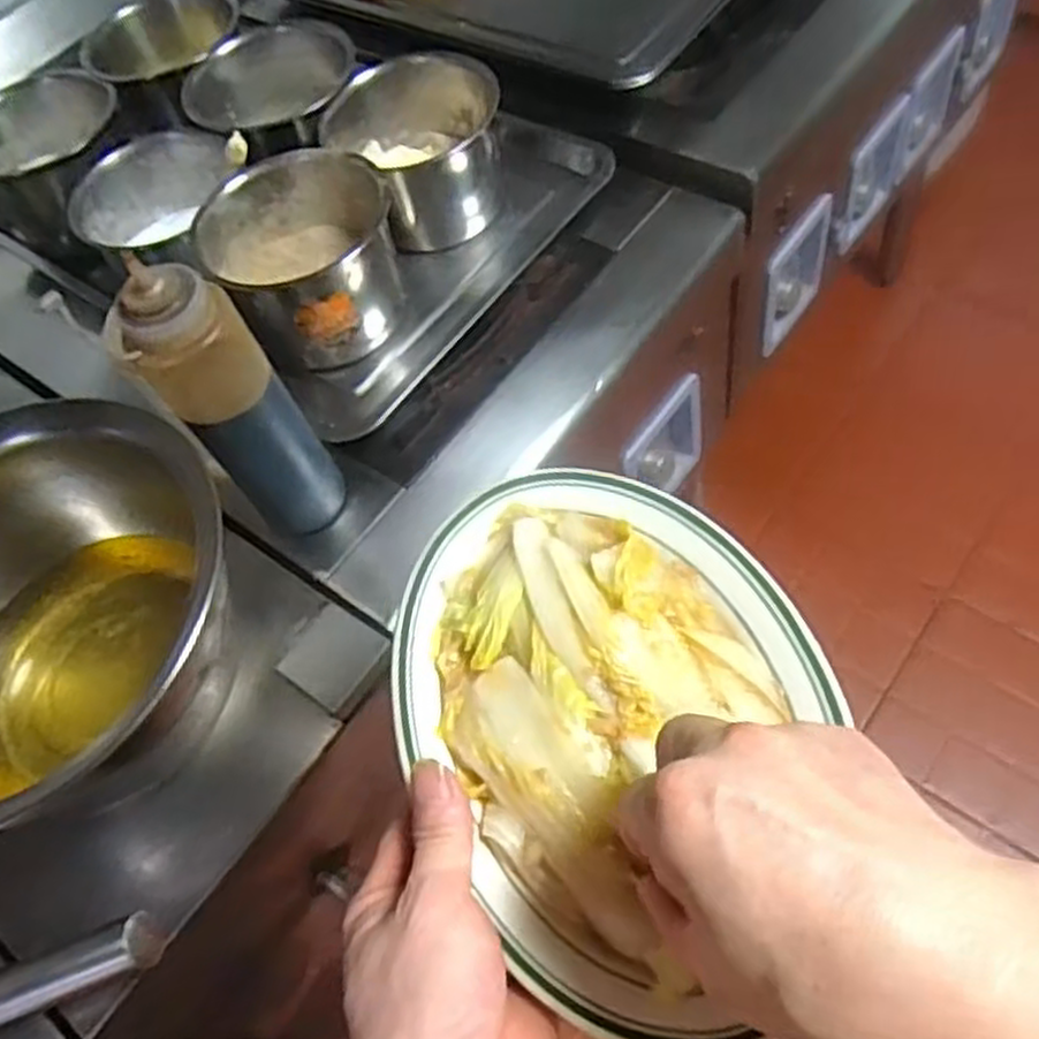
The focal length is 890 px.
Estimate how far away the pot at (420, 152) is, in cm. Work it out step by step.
Endpoints: (409, 53), (409, 252)
True span ≈ 18.2 cm
Span in pixels = 252 - 53 = 199 px
Distance from the camera = focal length × true span / span in pixels = 890 × 18.2 / 199 = 81.4 cm
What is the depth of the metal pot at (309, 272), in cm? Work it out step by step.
Endpoints: (305, 148), (305, 370)
True span ≈ 18.9 cm
Span in pixels = 370 - 148 = 222 px
Distance from the camera = focal length × true span / span in pixels = 890 × 18.9 / 222 = 75.8 cm
